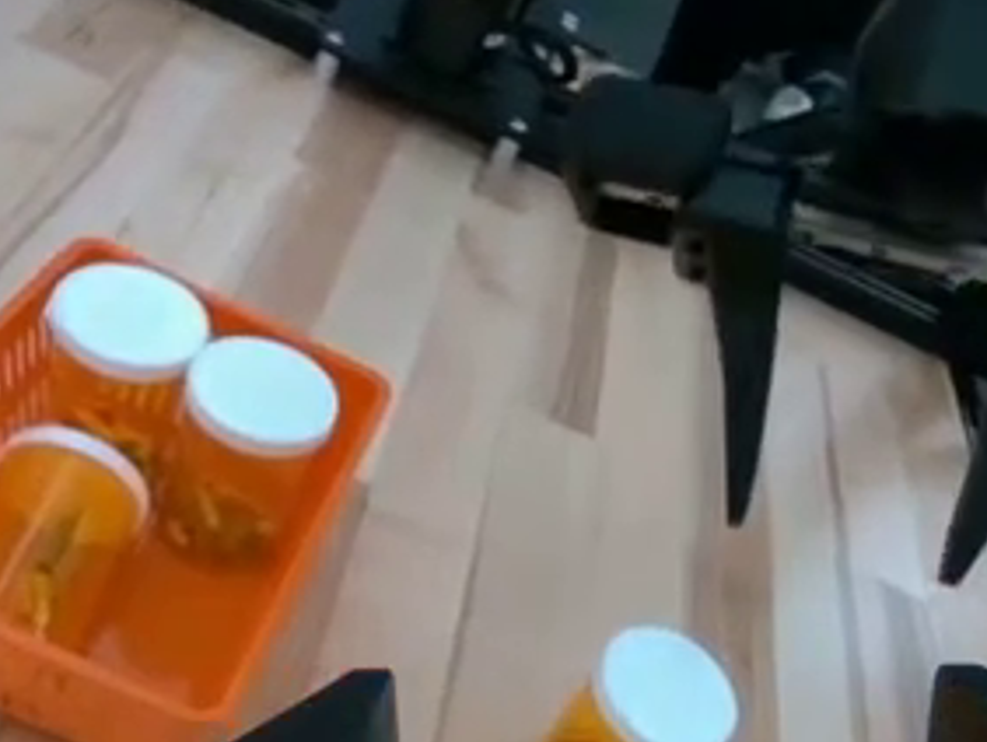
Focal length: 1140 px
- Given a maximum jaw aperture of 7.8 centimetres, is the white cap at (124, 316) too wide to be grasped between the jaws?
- No.
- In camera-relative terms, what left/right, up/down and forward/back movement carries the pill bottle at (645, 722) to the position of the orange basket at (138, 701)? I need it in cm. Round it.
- 13 centimetres left / 1 centimetre up / 5 centimetres back.
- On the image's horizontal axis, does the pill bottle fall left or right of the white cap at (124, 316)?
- Right.
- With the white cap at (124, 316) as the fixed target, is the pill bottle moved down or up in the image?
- Up.
